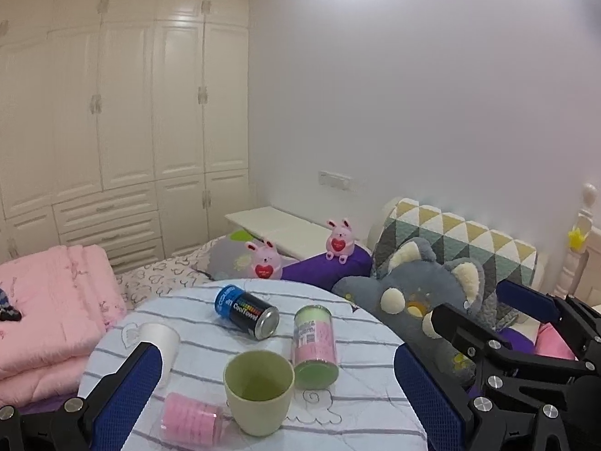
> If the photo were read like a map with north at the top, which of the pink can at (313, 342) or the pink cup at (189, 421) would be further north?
the pink can
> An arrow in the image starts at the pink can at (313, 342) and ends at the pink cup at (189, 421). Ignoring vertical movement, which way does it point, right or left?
left
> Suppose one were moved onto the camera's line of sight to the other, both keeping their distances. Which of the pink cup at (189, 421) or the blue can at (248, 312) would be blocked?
the blue can
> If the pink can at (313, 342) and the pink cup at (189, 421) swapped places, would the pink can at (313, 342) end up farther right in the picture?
no
